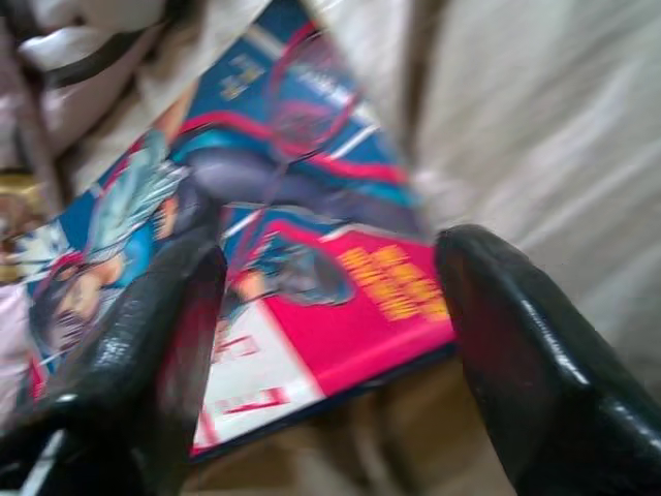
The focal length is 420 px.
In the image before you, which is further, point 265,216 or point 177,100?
point 177,100

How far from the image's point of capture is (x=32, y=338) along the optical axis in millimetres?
220

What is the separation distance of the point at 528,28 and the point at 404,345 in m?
0.108

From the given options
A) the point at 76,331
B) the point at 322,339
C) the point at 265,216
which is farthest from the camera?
the point at 76,331

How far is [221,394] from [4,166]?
0.209 meters

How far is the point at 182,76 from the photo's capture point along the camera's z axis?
0.729 feet

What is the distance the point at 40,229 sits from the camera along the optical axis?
0.242 meters

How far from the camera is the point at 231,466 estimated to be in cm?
15.2

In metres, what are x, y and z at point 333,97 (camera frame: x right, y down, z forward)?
(0.003, -0.058, 0.161)

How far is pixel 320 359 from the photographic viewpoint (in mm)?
139

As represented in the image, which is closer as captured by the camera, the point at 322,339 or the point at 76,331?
the point at 322,339

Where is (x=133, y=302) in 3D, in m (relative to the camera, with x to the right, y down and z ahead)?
(-0.031, 0.009, 0.065)

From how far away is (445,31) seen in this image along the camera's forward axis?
145mm

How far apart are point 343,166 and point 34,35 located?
223 mm

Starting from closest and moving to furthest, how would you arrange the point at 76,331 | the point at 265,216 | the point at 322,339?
the point at 322,339
the point at 265,216
the point at 76,331

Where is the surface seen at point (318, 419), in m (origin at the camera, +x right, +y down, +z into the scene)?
(-0.003, 0.060, 0.140)

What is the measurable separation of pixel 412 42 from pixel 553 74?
0.167 ft

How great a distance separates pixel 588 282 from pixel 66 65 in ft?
0.923

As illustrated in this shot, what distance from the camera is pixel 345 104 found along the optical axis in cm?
15.7

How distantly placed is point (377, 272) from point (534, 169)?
0.185 feet

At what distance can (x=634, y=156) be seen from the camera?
0.351 ft

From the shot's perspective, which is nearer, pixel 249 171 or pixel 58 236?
pixel 249 171

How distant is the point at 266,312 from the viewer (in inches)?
6.04
